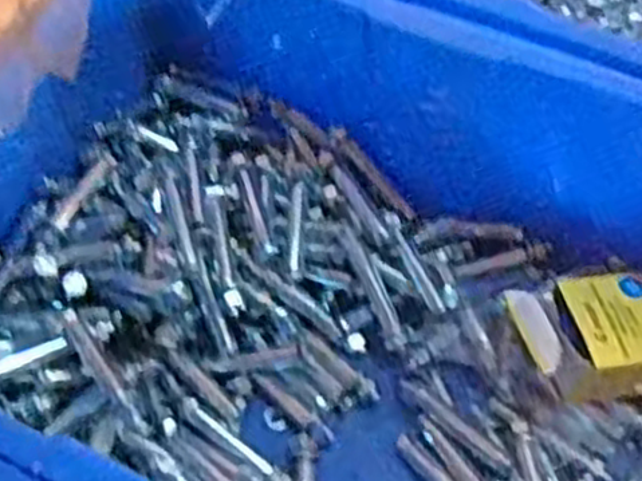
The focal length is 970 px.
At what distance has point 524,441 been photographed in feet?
1.691

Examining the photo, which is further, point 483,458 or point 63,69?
point 483,458

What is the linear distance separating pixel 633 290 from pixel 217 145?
255 mm

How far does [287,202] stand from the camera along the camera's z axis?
586 mm

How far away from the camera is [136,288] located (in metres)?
0.547

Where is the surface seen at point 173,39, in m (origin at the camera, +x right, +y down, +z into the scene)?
(-0.091, -0.125, 0.593)

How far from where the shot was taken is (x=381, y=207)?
578mm

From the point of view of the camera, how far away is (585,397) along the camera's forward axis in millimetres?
527

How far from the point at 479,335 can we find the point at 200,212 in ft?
0.561

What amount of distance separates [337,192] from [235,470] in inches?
6.70

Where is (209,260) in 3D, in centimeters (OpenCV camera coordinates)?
(-6.3, 1.1, 55.6)

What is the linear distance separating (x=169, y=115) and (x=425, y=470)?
0.260 m

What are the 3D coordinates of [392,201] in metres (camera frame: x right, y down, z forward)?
(0.042, -0.024, 0.581)

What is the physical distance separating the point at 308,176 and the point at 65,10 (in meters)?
0.215

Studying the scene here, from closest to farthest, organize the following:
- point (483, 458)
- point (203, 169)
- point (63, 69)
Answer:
point (63, 69) < point (483, 458) < point (203, 169)

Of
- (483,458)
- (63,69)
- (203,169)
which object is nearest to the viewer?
(63,69)

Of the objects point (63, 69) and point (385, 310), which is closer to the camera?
point (63, 69)

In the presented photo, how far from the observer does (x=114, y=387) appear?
1.669 ft

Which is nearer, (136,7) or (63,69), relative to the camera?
(63,69)

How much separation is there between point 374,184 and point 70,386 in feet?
0.682

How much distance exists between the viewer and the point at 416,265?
562mm

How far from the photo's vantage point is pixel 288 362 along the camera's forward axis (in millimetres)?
560

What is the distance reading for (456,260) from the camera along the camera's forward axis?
0.580 m
